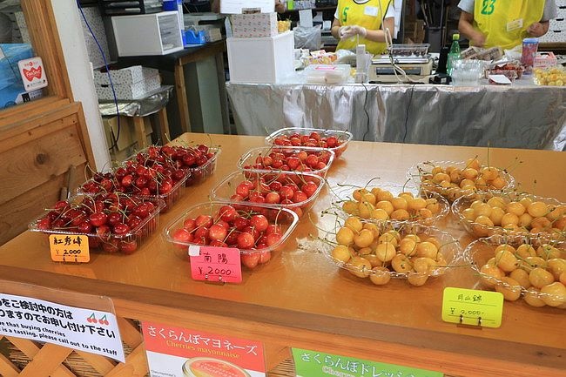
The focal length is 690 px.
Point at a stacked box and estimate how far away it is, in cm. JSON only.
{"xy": [127, 83], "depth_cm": 284.9}
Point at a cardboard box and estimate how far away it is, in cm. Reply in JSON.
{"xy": [260, 58], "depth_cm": 265.0}
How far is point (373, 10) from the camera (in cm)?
314.7
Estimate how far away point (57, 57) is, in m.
2.147
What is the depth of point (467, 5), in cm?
303.0
